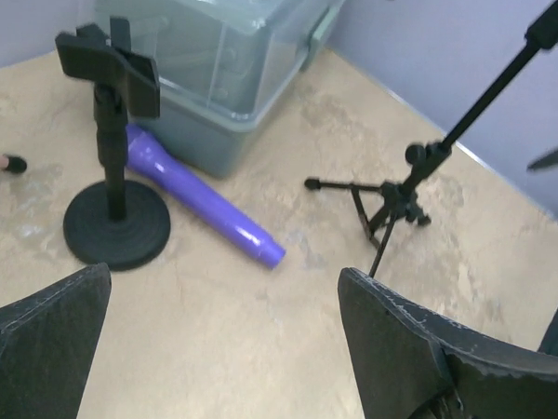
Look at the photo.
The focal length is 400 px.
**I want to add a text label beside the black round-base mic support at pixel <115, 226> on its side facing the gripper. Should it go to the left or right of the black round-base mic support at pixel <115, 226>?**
Right.

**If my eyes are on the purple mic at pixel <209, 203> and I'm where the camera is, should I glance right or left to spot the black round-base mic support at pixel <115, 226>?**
Left.

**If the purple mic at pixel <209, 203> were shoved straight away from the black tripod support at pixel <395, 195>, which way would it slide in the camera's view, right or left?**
Left.

